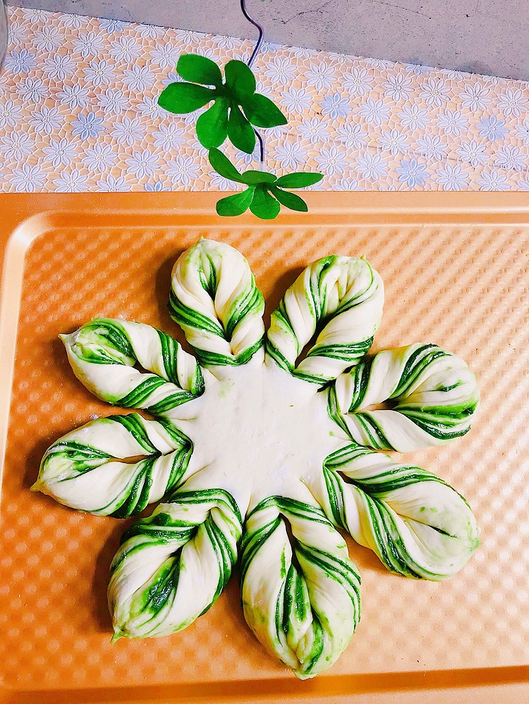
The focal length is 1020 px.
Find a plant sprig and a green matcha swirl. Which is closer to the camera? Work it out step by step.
Plant sprig: at (224, 99), depth: about 56.6 cm
Green matcha swirl: at (298, 585), depth: about 66.0 cm
Depths: 56.6 < 66.0
Closer to the camera: plant sprig
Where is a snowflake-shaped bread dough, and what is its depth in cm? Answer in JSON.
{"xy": [263, 454], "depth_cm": 69.8}
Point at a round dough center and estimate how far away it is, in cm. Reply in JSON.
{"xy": [259, 431], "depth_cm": 70.3}
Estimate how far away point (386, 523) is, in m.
0.674
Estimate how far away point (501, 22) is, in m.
0.811
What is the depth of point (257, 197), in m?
0.587
